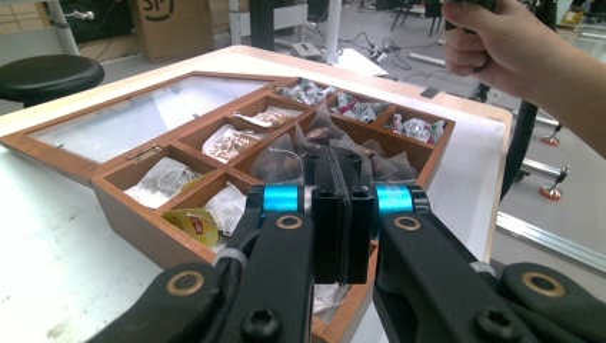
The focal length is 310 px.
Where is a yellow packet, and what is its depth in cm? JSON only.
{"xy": [192, 219], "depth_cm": 18.8}
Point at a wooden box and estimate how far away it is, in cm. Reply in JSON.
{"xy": [102, 145], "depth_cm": 33.5}
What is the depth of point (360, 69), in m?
2.221
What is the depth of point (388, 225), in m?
0.074
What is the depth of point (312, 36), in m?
2.849
